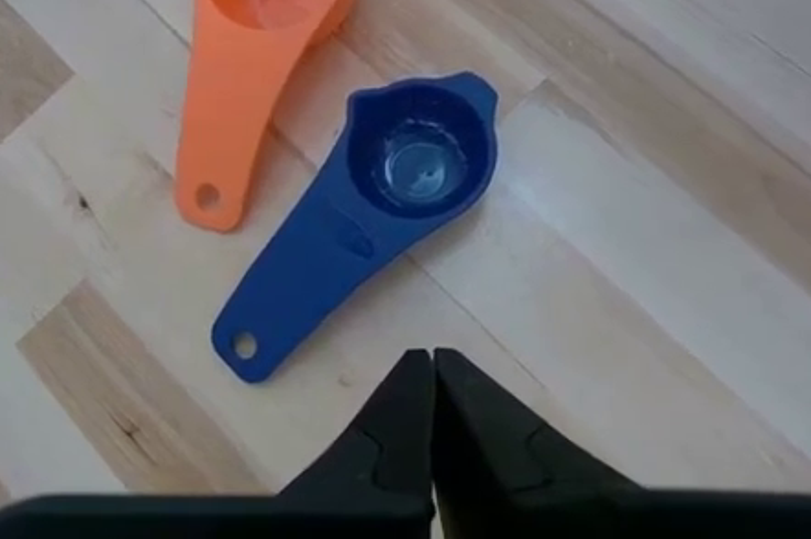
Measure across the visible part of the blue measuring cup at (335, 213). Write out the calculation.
Actual size: about 12.3 cm
Opposite edges: (222, 310), (488, 85)
Apparent size = sqrt((488 - 222)^2 + (310 - 85)^2) = 348 px
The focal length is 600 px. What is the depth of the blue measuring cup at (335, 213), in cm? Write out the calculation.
Distance = focal length * actual size / apparent size = 600 * 12.3 / 348 = 21.2 cm
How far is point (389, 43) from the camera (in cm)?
23.8
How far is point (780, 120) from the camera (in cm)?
21.5
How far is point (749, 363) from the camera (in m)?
0.20
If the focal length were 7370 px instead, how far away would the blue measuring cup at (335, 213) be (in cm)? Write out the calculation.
Distance = focal length * actual size / apparent size = 7370 * 12.3 / 348 = 260.5 cm
